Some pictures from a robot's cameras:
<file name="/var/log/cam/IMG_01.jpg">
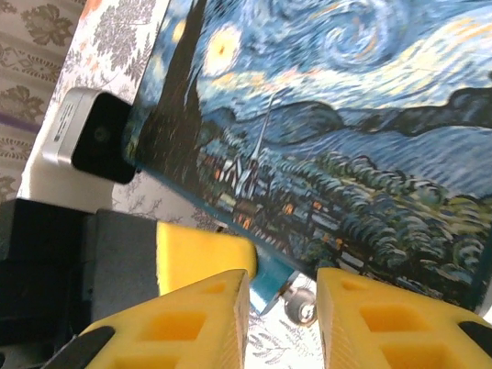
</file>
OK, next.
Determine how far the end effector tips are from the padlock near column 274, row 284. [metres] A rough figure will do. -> 0.04 m.
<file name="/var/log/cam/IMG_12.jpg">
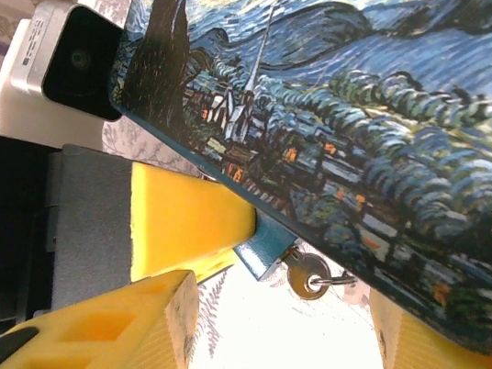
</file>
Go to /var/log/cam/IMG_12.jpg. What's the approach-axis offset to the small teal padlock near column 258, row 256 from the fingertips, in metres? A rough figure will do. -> 0.02 m or so.
